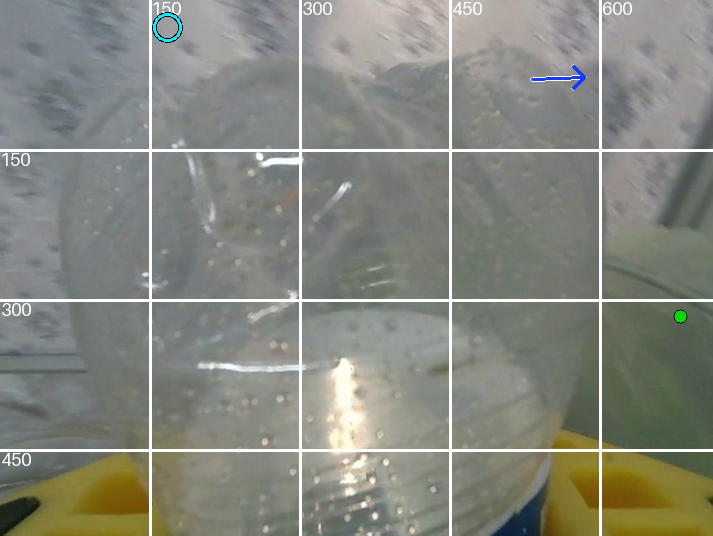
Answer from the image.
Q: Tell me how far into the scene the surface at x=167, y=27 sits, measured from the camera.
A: Estimated at 0.366 meters.
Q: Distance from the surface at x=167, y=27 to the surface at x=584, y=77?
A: Around 0.320 meters.
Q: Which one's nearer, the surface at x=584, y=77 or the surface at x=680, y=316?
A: Pretty sure it's the surface at x=680, y=316.
